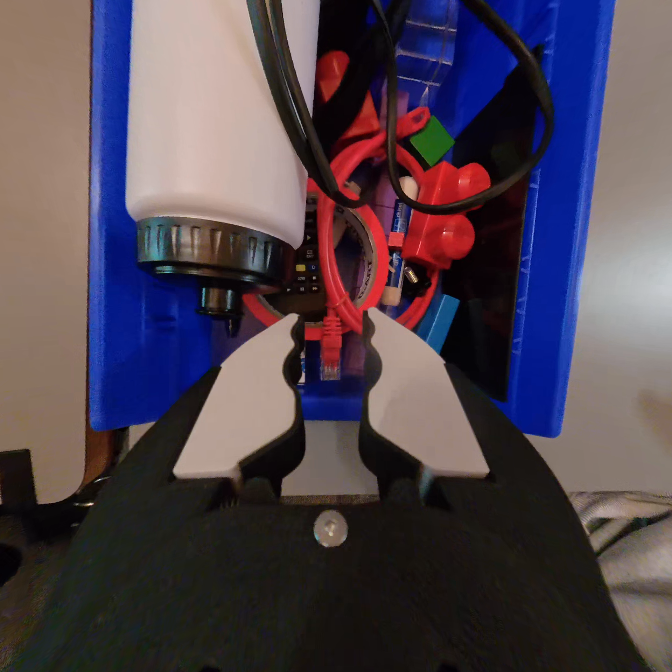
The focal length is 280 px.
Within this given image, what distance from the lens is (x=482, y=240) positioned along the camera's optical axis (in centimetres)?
18.7

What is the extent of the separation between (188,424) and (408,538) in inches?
2.29

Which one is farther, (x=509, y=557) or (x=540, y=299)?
(x=540, y=299)

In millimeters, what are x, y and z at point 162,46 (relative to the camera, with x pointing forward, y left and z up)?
(96, 59, 98)

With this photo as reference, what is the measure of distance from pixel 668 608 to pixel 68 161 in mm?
640

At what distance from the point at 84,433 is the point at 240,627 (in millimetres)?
235

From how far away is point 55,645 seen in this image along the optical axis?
41 millimetres

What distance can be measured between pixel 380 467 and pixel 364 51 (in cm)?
21.4

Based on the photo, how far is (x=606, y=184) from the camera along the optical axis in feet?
0.80

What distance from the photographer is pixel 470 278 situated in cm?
19.7

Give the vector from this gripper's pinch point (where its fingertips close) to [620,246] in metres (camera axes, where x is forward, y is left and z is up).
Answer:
(0.107, -0.255, 0.070)

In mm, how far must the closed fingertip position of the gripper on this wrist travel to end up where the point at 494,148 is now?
157

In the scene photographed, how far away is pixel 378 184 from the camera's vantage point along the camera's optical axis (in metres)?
0.20

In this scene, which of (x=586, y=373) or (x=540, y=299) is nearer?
(x=540, y=299)

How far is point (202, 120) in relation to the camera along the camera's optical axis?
9.7cm

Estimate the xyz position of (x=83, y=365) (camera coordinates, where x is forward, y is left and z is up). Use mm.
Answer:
(200, 179, -21)

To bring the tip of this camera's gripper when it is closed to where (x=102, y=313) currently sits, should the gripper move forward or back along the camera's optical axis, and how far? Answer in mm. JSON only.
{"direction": "back", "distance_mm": 31}

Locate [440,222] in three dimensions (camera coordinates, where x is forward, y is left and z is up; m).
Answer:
(0.182, -0.067, 0.074)

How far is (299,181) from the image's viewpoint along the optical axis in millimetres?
121

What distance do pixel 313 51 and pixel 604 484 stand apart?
399 millimetres

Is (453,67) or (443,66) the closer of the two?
(443,66)

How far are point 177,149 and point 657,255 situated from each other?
0.38 m

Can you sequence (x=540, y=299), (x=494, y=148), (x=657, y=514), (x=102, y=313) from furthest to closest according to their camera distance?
(x=657, y=514), (x=494, y=148), (x=540, y=299), (x=102, y=313)

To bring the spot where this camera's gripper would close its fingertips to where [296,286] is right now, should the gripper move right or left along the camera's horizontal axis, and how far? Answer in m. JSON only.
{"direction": "left", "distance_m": 0.026}

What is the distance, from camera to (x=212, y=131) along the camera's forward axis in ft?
0.32

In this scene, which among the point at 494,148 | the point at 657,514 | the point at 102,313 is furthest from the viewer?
the point at 657,514

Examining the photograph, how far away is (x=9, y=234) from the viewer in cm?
18.9
